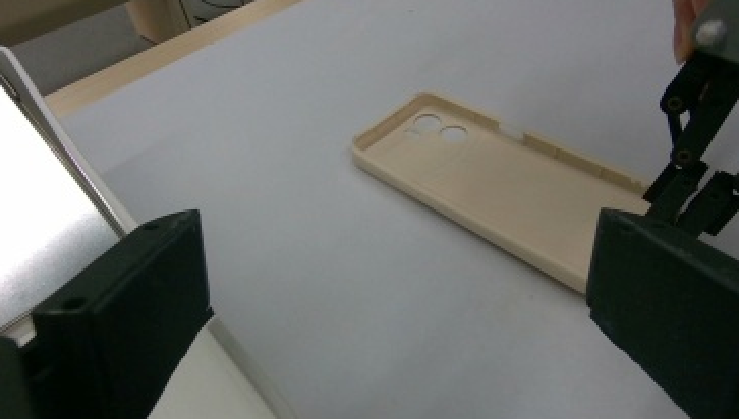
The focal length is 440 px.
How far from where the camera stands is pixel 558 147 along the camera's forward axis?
10.50 inches

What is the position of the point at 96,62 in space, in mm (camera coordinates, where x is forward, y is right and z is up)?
(1854, -1174, 636)

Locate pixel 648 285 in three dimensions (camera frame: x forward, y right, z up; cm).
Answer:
(7.6, 4.7, -1.3)

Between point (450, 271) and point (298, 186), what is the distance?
108 millimetres

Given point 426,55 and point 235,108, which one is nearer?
point 235,108

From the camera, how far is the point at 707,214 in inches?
7.17

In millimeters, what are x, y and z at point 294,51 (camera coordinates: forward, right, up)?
(388, -67, 140)

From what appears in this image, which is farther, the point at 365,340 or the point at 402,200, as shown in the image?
the point at 402,200

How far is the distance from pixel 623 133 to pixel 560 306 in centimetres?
14.2

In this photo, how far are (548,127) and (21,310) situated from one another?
12.38 inches

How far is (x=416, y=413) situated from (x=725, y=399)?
0.131 m

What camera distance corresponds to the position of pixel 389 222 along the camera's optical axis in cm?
24.5

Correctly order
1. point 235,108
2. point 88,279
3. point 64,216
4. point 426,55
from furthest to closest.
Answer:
point 426,55
point 235,108
point 64,216
point 88,279

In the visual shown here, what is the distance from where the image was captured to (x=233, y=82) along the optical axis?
361 millimetres

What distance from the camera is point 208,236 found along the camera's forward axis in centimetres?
24.8

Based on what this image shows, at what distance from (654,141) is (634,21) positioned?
0.539 ft

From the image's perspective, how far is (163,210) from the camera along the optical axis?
0.869ft

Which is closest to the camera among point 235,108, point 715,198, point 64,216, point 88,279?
point 88,279

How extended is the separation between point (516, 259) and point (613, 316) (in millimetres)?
140

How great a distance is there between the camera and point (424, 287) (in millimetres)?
215

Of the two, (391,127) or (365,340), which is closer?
(365,340)

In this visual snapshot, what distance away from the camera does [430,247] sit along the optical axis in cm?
23.2

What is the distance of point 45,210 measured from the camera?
22.0 cm
